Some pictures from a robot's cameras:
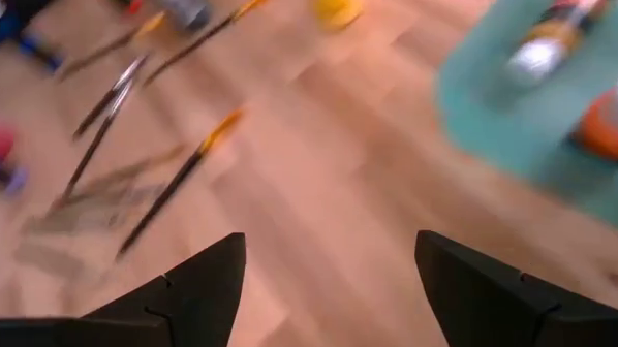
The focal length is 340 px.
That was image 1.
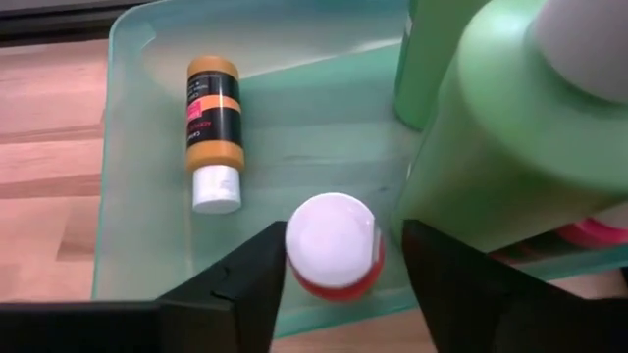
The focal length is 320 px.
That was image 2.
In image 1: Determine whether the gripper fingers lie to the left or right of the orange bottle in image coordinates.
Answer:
Left
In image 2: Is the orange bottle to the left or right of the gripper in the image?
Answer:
Left
